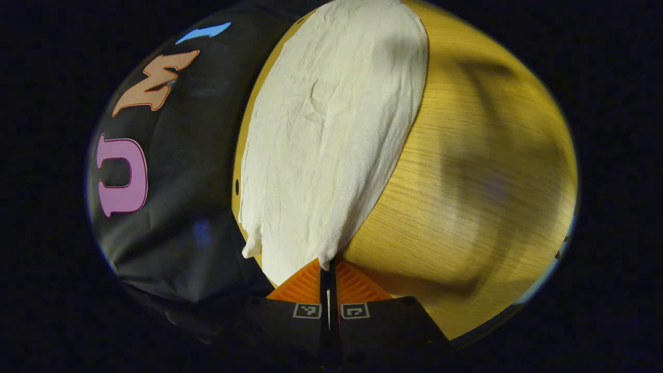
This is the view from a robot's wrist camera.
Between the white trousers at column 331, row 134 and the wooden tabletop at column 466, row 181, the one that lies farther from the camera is the white trousers.
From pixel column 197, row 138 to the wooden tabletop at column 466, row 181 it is 62.7 cm.
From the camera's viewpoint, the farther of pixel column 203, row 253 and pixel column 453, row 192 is pixel column 203, row 253.
